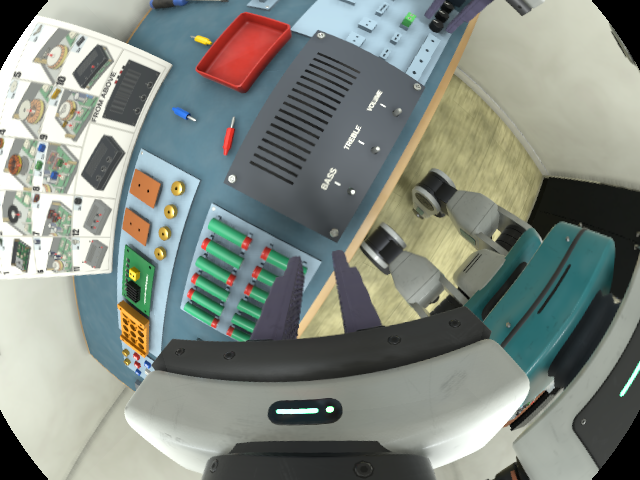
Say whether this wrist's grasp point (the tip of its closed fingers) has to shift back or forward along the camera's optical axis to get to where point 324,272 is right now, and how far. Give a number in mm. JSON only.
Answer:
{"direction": "forward", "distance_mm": 105}

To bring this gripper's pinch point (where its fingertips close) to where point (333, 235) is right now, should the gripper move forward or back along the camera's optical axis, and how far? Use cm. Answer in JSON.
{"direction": "forward", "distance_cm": 2.0}

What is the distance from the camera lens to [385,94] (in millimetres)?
190

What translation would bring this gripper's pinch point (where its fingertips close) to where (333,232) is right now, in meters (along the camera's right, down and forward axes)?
(0.016, -0.032, 0.022)

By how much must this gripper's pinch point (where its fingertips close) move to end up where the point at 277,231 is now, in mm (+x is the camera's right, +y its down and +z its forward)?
(-56, -36, 89)

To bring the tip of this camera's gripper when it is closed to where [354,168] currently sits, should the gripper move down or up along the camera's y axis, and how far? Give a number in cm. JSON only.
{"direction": "up", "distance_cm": 9.7}

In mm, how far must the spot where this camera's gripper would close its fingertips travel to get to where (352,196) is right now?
78

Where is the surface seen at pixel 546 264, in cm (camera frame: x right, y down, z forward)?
(31.2, 3.4, 18.3)

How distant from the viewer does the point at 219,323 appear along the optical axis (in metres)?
0.332

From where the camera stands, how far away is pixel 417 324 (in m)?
0.070

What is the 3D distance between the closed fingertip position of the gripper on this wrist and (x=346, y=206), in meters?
0.067

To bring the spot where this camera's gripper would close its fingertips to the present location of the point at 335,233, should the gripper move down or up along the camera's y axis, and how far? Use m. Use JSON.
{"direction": "up", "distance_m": 0.031}

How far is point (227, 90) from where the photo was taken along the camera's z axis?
0.786ft

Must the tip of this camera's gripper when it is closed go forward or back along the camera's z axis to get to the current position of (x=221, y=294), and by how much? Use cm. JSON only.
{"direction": "forward", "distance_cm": 9.0}

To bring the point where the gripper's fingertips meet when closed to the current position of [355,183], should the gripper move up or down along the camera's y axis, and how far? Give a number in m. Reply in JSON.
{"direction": "up", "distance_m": 0.082}

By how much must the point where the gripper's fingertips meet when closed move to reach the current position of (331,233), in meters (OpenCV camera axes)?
(0.014, -0.031, 0.019)

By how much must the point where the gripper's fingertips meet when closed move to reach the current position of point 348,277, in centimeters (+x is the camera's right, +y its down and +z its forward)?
(2.1, 0.1, -6.5)
